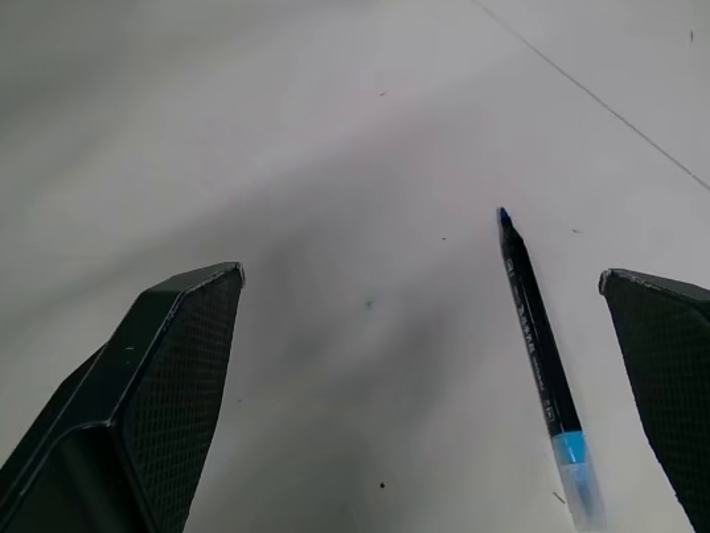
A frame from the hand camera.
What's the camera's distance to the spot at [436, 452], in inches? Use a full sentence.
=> Relative to the camera, the spot at [436, 452] sits at a depth of 7.6 in.
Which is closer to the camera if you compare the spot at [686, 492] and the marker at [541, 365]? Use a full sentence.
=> Looking at the spot at [686, 492] and the marker at [541, 365], what sits nearer the lens is the spot at [686, 492].
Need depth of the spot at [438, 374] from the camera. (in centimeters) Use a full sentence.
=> The spot at [438, 374] appears at a camera distance of 21.0 cm.
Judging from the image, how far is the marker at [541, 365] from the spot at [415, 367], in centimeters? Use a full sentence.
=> The distance from the marker at [541, 365] to the spot at [415, 367] is 5.3 cm.
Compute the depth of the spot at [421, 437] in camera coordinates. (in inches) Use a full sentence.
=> The range from the camera to the spot at [421, 437] is 7.7 in.
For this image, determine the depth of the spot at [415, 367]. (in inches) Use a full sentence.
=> From where the picture was taken, the spot at [415, 367] is about 8.2 in away.
